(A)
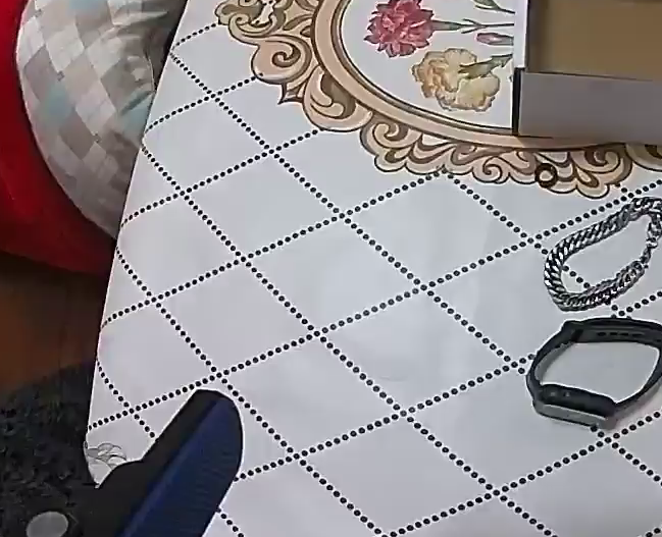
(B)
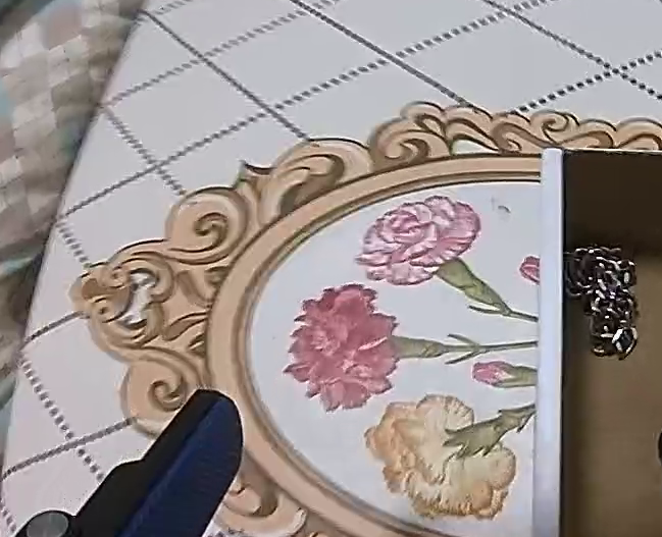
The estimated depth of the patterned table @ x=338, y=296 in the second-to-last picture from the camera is 346 millimetres.
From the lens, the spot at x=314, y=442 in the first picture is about 330 millimetres away.
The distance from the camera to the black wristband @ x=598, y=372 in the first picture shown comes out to 300 millimetres.
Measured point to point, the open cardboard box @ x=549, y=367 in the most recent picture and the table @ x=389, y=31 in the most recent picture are 209 millimetres apart.
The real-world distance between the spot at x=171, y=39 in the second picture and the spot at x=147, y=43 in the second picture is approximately 17 millimetres.
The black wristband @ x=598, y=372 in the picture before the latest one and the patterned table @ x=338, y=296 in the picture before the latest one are 146 millimetres apart.
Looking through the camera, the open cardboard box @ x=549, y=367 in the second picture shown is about 148 millimetres away.
